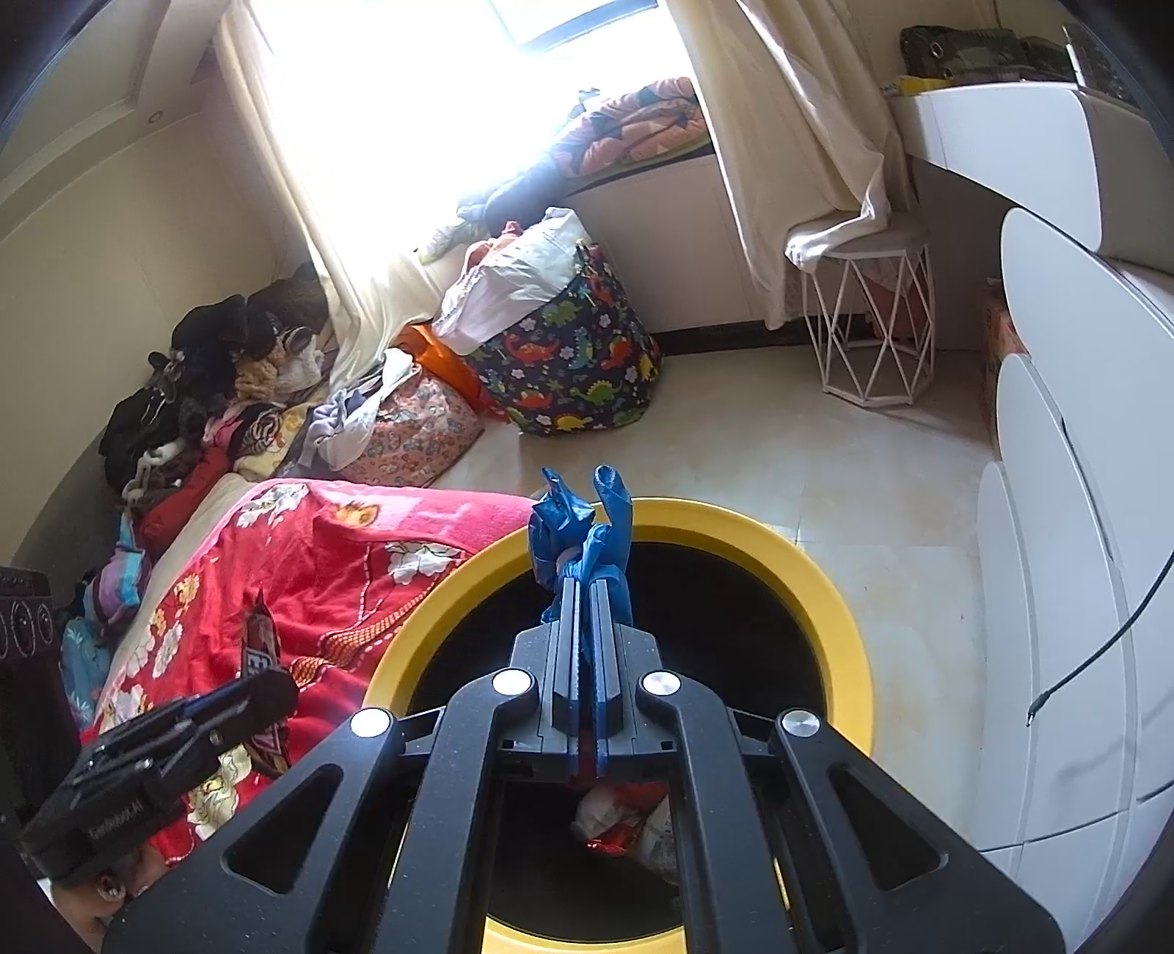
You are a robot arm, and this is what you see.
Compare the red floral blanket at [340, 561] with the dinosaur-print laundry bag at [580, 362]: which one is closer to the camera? Closer: the red floral blanket
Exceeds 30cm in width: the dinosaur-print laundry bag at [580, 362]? Yes.
